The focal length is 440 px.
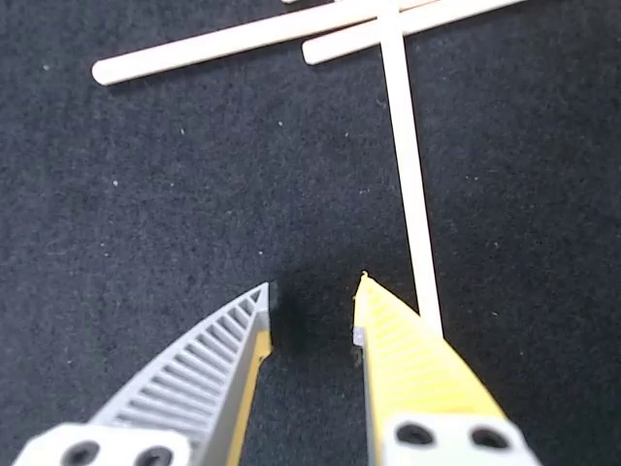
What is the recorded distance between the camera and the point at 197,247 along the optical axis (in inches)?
4.95

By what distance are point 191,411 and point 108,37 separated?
0.101m

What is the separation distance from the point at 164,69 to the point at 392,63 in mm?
62

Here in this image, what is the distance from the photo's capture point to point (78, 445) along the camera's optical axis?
0.229 ft

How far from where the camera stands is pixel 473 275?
0.123 meters

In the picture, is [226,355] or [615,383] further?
[615,383]

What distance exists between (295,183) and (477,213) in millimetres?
51

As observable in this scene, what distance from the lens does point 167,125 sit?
12.3cm

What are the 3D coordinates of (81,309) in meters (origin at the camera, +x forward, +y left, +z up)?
(0.129, 0.063, -0.024)

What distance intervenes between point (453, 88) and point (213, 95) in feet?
0.214

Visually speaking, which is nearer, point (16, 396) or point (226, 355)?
point (226, 355)

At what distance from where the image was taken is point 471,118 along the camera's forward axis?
120mm

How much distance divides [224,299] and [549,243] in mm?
92

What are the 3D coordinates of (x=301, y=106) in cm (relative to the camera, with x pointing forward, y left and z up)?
(12.1, 0.0, 3.3)

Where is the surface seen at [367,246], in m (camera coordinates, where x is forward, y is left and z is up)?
(0.124, -0.019, -0.005)

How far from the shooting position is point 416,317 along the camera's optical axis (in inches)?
4.12

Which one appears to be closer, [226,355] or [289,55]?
[226,355]

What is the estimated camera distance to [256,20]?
0.120 m

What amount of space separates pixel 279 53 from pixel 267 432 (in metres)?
0.108

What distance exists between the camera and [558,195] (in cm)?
12.1

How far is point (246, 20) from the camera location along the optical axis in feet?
0.395
